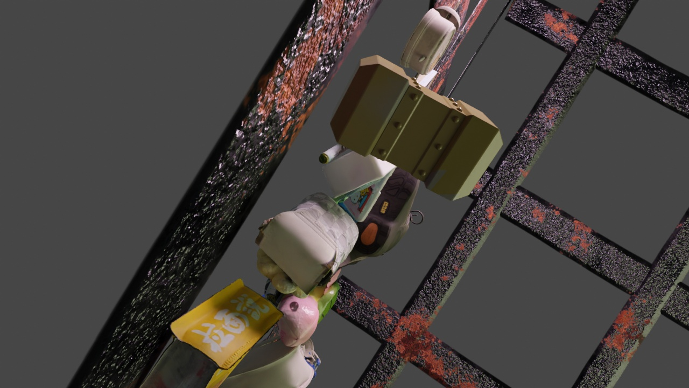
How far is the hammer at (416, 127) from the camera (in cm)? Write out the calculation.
Edge pixels: (345, 91), (487, 168)
True size parallel to the image plane ~ 23.3 cm
Size in the image = sqrt((487 - 345)**2 + (168 - 91)**2) = 162 px
Focal length ~ 490 px
Depth = focal length * true size / size in the image = 490 * 23.3 / 162 = 70.5 cm
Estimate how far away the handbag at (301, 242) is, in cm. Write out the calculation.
Edge pixels: (279, 268), (340, 207)
True size parallel to the image plane ~ 12.3 cm
Size in the image = sqrt((340 - 279)**2 + (268 - 207)**2) = 86 px
Depth = focal length * true size / size in the image = 490 * 12.3 / 86 = 70.1 cm
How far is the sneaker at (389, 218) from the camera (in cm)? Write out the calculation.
Edge pixels: (413, 176), (355, 258)
True size parallel to the image plane ~ 19.9 cm
Size in the image = sqrt((413 - 355)**2 + (258 - 176)**2) = 100 px
Depth = focal length * true size / size in the image = 490 * 19.9 / 100 = 97.5 cm
